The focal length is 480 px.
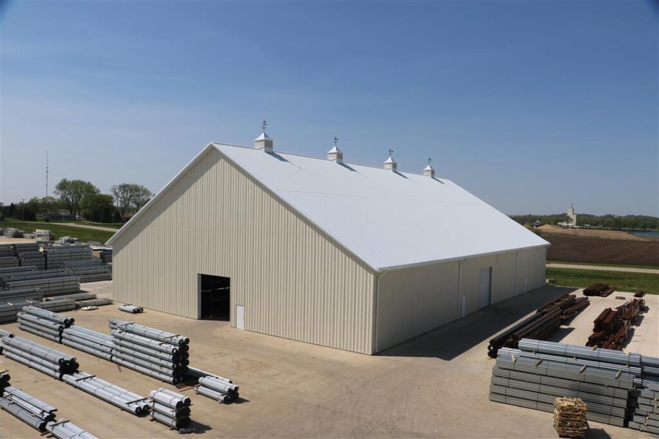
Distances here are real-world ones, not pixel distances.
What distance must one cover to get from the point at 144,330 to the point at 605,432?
1410cm

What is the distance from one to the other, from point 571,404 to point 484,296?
52.3 feet

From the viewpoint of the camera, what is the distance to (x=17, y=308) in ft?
76.3

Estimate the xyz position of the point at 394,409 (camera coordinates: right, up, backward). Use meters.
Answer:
(1.80, -5.30, -13.44)

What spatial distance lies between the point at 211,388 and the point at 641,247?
80.3m

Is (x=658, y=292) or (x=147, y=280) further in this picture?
(x=658, y=292)

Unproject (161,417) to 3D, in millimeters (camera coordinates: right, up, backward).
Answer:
(-4318, -5105, -12406)

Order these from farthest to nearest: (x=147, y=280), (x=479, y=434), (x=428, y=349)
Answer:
(x=147, y=280)
(x=428, y=349)
(x=479, y=434)

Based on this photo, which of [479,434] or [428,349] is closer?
[479,434]

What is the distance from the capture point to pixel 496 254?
28.5 metres

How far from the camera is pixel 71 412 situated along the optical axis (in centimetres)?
1296

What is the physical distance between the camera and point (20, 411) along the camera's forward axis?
41.2 feet

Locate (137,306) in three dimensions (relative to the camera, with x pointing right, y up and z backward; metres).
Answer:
(-10.43, -4.72, -26.16)

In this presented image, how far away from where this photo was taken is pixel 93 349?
17.8 metres

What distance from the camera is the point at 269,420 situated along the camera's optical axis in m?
12.6

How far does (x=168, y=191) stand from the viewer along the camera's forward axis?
25.4 metres

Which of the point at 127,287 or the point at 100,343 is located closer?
the point at 100,343

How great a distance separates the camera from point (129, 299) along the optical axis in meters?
27.4

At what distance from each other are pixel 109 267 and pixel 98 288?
504 cm

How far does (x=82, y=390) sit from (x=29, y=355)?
3.61 m

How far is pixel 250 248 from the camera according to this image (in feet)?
71.5

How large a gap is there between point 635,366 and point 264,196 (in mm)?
14905

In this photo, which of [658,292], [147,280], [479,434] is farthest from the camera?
[658,292]
